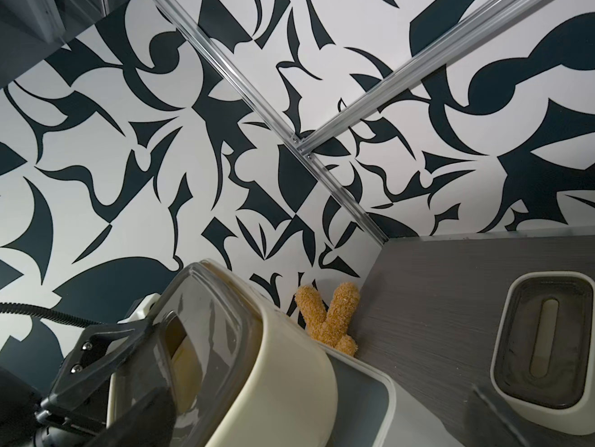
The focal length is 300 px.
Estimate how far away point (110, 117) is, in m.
0.689
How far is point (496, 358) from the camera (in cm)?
45.5
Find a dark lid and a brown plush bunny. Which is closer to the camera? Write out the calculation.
Dark lid: pixel (539, 371), depth ≈ 40.8 cm
Brown plush bunny: pixel (325, 324), depth ≈ 81.0 cm
Comparison: 40.8 < 81.0
Closer: dark lid
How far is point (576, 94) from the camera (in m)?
0.434
